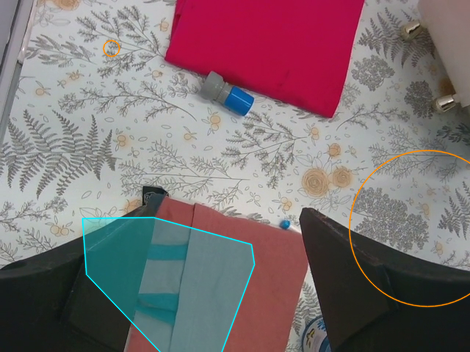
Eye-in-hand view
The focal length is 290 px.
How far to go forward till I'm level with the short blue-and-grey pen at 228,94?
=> 22.2 cm
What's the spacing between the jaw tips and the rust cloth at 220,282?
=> 19.9 cm
